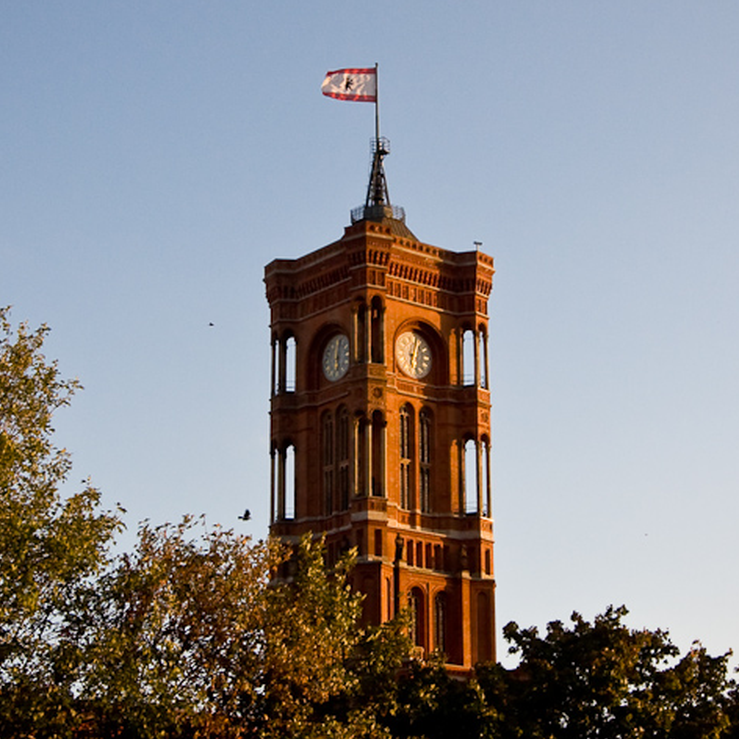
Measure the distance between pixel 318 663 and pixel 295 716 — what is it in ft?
4.91

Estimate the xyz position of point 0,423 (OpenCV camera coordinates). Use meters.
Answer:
(-7.61, 1.11, 36.21)

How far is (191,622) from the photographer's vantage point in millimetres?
37156

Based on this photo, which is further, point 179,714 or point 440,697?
point 440,697

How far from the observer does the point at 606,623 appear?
139ft

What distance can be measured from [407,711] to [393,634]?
2.03m

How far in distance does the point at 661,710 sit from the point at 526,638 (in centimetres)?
419

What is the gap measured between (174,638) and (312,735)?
3.69 m

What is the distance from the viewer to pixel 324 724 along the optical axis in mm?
36393

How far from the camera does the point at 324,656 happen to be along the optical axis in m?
37.9

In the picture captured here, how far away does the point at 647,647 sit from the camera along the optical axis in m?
42.5

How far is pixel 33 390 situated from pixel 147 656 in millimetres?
6025

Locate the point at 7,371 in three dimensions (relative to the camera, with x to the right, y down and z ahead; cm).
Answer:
(-752, 5, 3639)

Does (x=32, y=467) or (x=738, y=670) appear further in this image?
(x=738, y=670)

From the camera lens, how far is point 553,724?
136 feet

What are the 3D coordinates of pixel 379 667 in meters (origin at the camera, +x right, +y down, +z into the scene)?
(0.23, 6.88, 40.73)

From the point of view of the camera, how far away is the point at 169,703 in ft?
114

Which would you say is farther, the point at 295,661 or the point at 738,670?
the point at 738,670

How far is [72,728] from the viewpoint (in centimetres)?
3382

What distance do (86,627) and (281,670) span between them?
4303mm

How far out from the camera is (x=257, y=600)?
124 feet
